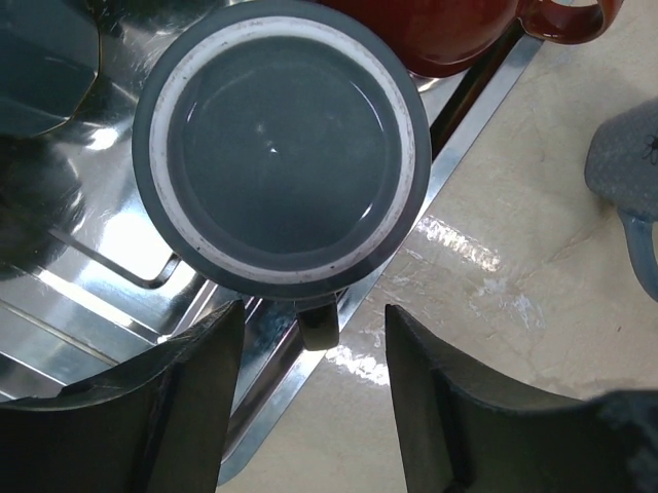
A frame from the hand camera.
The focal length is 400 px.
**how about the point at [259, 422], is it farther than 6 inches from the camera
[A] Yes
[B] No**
[A]

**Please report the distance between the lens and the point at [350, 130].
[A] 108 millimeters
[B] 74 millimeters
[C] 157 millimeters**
[A]

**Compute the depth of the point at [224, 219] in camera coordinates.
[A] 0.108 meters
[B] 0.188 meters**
[A]

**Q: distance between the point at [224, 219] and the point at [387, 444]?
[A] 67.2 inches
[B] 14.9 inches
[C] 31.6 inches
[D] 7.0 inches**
[D]

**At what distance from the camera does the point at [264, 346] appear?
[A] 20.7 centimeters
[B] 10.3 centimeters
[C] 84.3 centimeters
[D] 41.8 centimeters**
[A]

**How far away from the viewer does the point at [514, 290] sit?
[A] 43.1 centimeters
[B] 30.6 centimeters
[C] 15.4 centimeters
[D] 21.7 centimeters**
[D]

